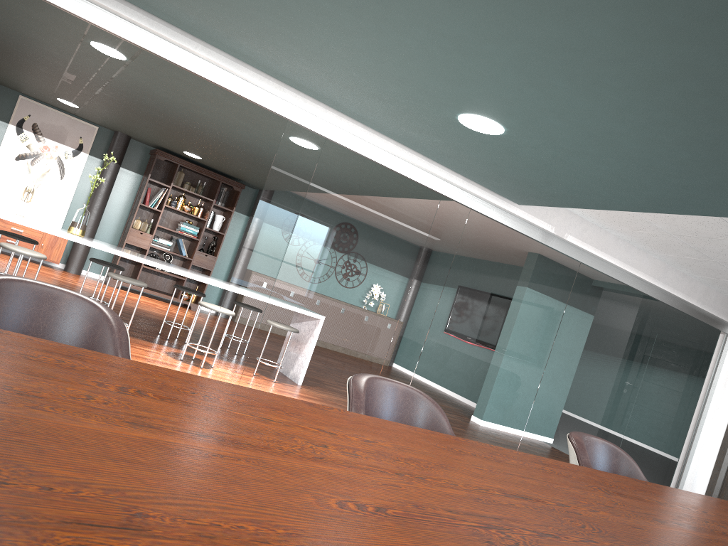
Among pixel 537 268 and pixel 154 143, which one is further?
pixel 154 143

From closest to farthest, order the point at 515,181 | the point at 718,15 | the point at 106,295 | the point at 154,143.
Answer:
the point at 718,15
the point at 515,181
the point at 106,295
the point at 154,143

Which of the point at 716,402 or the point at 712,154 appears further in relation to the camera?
the point at 716,402

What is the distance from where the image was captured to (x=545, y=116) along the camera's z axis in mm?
2835

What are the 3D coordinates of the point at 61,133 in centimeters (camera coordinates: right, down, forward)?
(-406, -187, 845)

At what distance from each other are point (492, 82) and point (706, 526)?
1.81m

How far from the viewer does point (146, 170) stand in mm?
8923

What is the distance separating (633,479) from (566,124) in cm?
153

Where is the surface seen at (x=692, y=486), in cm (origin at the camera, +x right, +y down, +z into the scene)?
(331, 216, 637)

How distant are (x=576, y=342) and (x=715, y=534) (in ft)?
12.4

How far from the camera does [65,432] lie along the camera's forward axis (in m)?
0.81

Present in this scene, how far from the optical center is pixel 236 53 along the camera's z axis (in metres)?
3.48

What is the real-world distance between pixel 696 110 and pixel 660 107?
13 centimetres

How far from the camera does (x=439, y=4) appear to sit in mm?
2170

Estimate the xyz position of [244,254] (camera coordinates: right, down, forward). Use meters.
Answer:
(-0.73, -0.11, 3.87)

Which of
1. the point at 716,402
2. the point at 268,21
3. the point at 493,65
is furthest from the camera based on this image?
the point at 716,402

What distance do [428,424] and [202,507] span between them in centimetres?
148

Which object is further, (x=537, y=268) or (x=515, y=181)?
(x=537, y=268)

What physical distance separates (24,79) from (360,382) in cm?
673

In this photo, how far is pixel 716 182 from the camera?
9.51 ft

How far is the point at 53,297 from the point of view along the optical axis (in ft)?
5.25

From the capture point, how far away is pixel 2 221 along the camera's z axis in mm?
7977

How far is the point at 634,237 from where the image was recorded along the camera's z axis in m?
5.17
